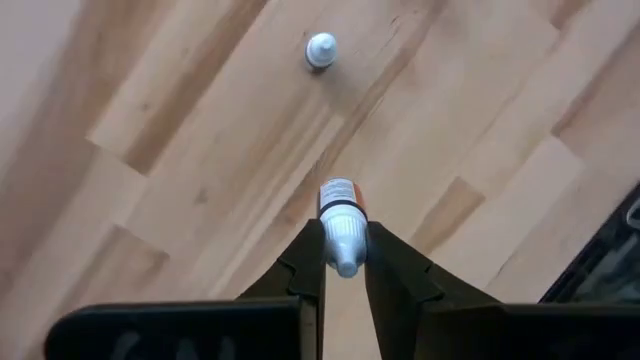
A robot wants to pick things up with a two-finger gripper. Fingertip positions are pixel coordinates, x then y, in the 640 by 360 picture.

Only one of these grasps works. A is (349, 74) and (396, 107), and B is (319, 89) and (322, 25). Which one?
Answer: B

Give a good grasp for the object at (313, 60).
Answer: [[291, 40], [343, 73]]

